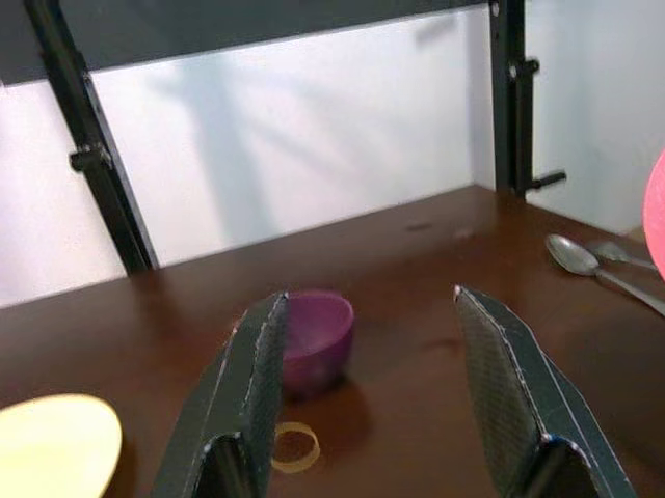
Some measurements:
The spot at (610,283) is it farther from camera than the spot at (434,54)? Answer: No.
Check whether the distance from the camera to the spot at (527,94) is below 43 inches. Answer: Yes.
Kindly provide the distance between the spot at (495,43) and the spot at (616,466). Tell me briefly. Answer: Just about 33.3 inches.
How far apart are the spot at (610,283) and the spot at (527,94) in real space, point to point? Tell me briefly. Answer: About 19.5 inches.
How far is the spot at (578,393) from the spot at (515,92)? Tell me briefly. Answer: ~32.8 inches
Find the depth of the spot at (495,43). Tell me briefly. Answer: About 30.0 inches from the camera.
